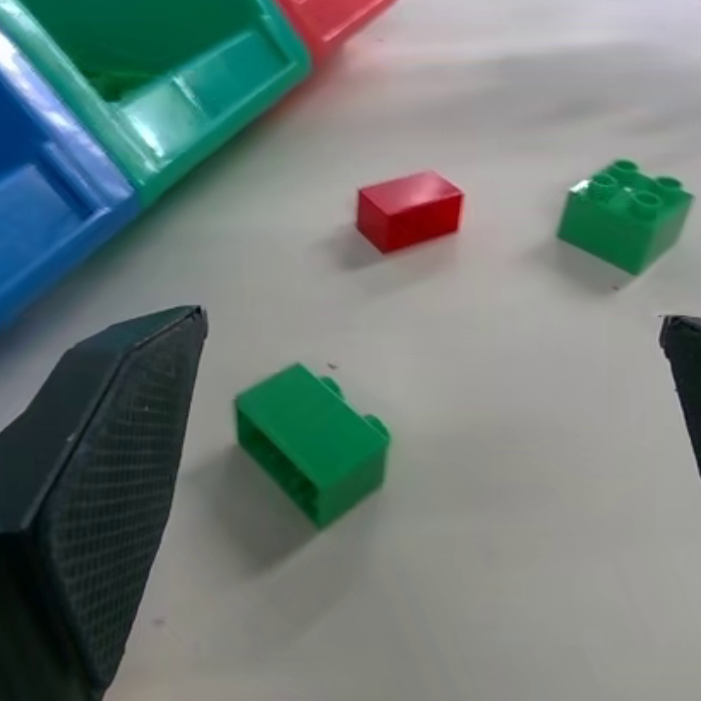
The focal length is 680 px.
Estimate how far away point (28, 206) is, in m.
0.159
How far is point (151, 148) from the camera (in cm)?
19.7
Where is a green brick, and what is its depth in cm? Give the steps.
Position in the image: (323, 451)
Endpoints: (261, 382), (368, 494)
Size in pixels = sqrt((368 - 261)**2 + (494 - 382)**2) = 155 px
Actual size ~ 3.4 cm
Distance from the camera = focal length * actual size / size in pixels = 680 * 3.4 / 155 = 14.9 cm
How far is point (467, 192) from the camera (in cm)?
25.8
